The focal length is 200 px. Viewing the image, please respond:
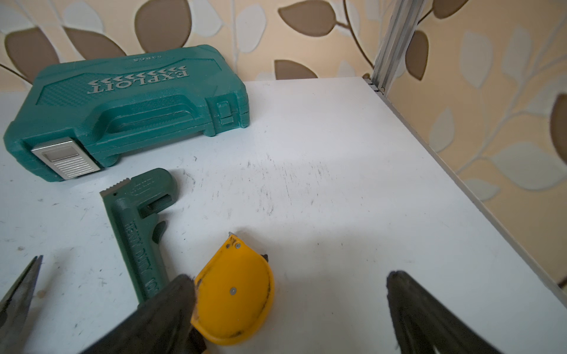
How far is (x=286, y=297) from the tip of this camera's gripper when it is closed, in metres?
0.078

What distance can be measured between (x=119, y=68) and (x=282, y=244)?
0.331 metres

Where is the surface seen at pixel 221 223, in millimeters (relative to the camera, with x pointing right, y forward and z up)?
(-66, 199, -47)

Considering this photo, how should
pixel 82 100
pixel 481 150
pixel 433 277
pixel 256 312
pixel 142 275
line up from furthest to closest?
pixel 481 150, pixel 82 100, pixel 433 277, pixel 142 275, pixel 256 312

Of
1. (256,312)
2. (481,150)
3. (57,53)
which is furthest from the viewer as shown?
(57,53)

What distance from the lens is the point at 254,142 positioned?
0.280 meters

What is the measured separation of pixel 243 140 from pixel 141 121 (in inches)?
4.89

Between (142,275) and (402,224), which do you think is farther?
(402,224)

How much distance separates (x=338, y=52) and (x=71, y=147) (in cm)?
44.2

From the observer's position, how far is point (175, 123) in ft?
0.777

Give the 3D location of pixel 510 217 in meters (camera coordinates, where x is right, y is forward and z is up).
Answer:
(0.275, 0.244, -0.051)

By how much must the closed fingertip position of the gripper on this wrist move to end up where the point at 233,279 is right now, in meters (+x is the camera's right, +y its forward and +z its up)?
(-0.041, 0.052, -0.023)

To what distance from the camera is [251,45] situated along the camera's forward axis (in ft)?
1.219

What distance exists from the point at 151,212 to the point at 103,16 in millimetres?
337

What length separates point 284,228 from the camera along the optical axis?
0.199 metres

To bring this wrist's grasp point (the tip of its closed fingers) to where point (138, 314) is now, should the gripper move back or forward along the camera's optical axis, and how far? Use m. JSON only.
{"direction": "back", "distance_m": 0.028}

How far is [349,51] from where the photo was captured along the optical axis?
417 millimetres

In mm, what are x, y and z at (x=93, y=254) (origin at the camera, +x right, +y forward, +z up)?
(-170, 173, -66)

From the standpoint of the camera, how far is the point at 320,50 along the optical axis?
0.404m

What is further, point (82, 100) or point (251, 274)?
point (82, 100)

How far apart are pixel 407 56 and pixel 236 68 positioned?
1.076 feet

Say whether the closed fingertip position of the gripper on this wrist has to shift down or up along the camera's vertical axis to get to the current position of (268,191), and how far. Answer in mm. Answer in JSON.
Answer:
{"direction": "up", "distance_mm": 32}

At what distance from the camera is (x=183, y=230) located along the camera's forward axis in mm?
192

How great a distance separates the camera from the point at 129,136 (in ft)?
0.717

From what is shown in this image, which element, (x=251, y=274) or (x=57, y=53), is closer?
(x=251, y=274)

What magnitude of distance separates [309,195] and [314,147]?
3.14 inches

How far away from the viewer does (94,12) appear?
312 mm
